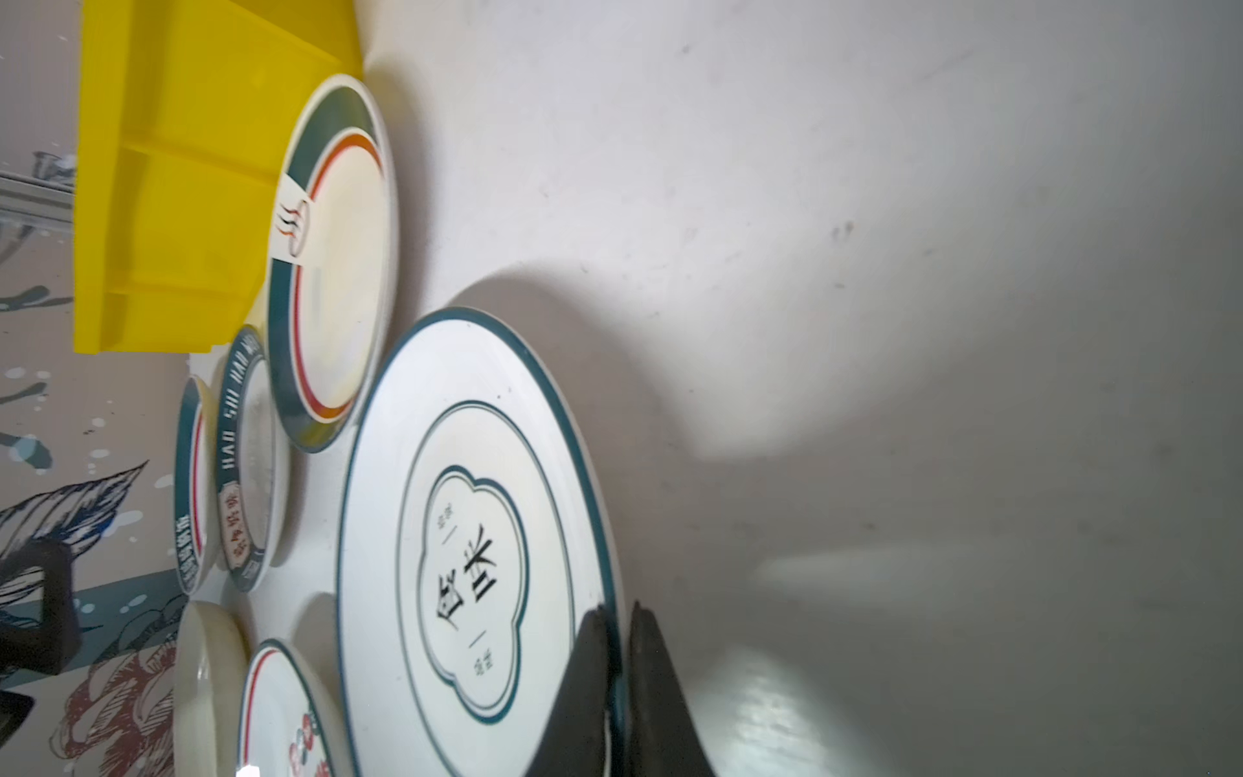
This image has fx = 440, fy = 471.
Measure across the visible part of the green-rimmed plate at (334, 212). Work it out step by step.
Physical span ≈ 17.3 cm
Opposite edges: (328, 444), (336, 75)
Span in pixels = √((336 - 328)² + (444 - 75)²) = 369 px
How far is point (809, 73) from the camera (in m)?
0.09
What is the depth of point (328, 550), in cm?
25.9
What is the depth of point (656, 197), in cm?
11.3
